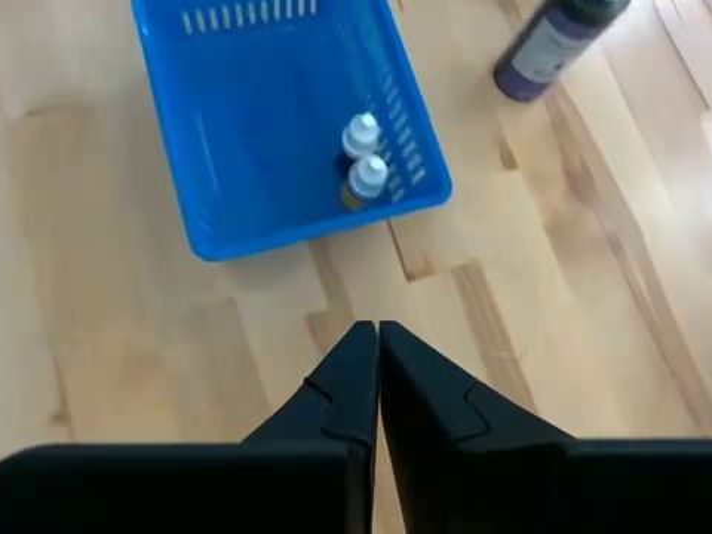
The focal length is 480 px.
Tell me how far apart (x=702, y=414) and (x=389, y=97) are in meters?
0.243

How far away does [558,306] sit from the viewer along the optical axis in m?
0.270

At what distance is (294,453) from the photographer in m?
0.035

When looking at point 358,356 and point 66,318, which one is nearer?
point 358,356

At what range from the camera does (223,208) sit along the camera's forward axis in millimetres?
249

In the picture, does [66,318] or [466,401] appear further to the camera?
[66,318]

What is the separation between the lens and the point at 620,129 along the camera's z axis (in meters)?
0.300

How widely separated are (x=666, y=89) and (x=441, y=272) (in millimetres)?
200

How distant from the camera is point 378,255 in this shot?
25.9cm

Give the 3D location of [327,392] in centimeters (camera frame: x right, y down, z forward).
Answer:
(-0.4, 1.8, 7.1)

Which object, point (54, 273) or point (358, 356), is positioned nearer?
point (358, 356)

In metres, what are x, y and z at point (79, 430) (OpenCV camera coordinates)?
(-0.128, 0.076, 0.218)

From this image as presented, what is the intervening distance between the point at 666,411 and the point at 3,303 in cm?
34.6

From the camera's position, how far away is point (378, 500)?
0.233 m

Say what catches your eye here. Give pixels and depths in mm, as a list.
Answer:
- blue tray (242, 149): 258 mm

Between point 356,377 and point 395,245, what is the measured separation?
18.9 centimetres

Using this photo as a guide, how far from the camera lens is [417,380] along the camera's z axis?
7.5cm

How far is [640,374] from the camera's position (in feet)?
0.882
